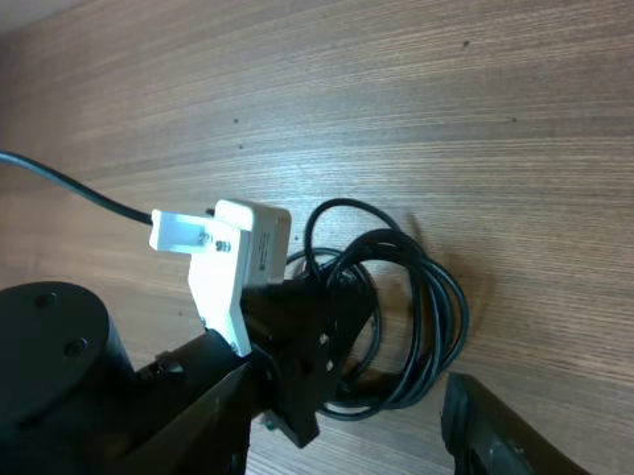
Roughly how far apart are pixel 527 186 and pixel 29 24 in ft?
2.642

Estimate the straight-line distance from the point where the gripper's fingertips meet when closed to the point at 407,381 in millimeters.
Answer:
217

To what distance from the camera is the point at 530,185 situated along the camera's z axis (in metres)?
0.278

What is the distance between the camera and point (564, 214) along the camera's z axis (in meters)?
0.264

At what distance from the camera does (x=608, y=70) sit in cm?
25.8

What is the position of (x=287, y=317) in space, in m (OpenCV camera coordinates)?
(-0.015, 0.042, 0.230)

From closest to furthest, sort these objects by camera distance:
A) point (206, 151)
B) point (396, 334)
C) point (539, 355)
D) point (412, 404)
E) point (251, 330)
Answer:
point (251, 330) < point (539, 355) < point (412, 404) < point (396, 334) < point (206, 151)

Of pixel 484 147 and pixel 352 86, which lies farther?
pixel 352 86

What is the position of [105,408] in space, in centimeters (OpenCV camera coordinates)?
(-7.6, 6.2, 16.1)

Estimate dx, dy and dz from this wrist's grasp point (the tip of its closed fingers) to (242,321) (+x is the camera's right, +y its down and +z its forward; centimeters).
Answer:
(-4.4, 0.6, 11.8)

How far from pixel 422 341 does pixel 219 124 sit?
0.300 metres

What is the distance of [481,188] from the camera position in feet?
0.972

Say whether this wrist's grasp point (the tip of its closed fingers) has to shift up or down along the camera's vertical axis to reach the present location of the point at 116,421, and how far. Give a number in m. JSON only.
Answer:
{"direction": "down", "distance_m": 0.036}

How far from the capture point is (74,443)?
0.509 feet

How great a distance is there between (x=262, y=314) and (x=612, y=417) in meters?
0.215

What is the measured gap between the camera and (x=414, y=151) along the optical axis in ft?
1.076

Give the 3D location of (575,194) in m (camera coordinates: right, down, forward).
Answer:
(0.167, -0.028, 0.262)

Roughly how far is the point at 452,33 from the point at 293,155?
166 millimetres

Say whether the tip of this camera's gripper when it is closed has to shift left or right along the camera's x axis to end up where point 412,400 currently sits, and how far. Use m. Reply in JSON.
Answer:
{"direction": "right", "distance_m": 0.059}

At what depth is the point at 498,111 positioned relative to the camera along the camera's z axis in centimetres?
29.5

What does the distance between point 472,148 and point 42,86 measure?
0.661 m

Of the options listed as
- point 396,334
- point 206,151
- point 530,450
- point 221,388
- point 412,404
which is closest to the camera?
point 530,450

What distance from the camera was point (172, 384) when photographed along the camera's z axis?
0.202m

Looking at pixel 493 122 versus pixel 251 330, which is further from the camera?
pixel 493 122

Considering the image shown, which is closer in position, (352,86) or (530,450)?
(530,450)

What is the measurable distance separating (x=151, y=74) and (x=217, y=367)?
0.433 m

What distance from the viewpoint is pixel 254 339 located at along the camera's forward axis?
0.708 feet
